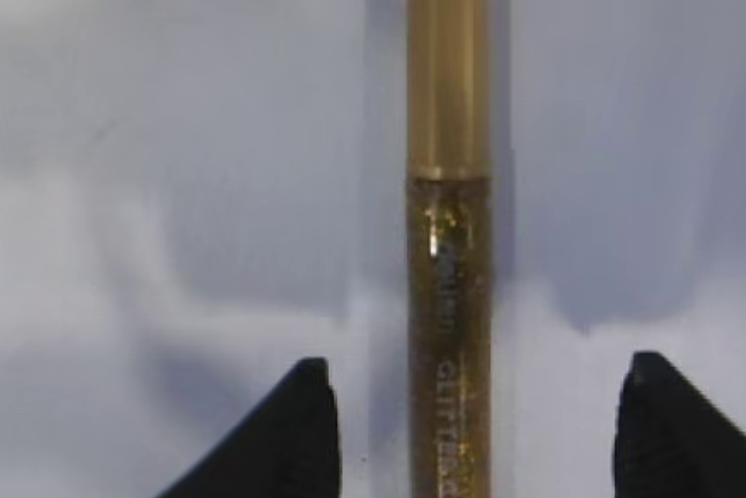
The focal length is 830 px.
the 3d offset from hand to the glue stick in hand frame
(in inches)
Left by 0.2 inches, up by 0.1 inches, forward by 0.7 inches.

